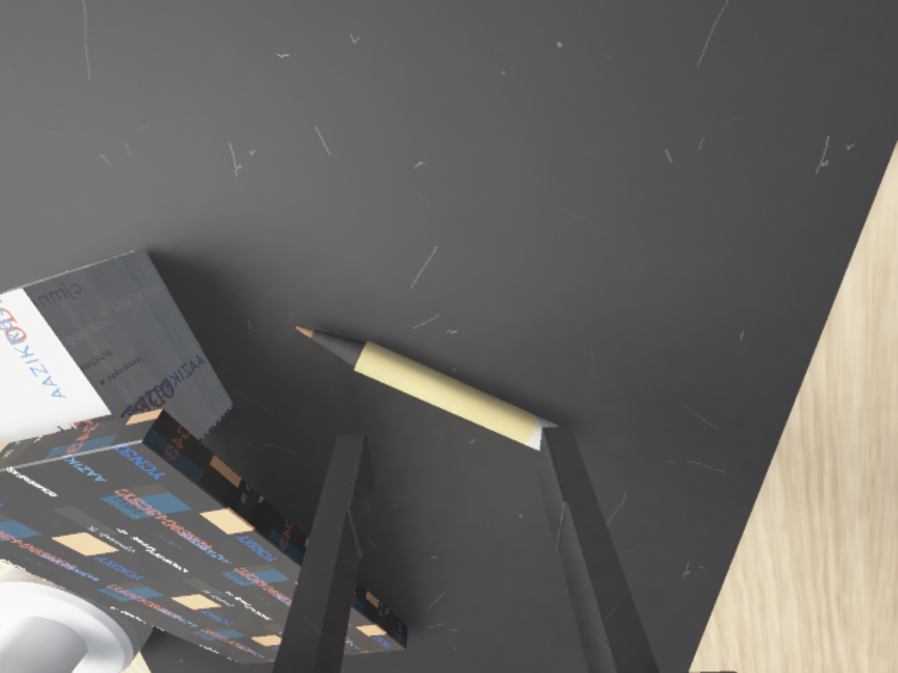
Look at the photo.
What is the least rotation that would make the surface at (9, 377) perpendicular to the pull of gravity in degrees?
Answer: 0
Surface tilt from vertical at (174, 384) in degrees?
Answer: 0
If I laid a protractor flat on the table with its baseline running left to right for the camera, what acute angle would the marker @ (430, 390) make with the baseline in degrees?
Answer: 25
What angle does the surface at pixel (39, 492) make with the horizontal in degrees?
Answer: 16
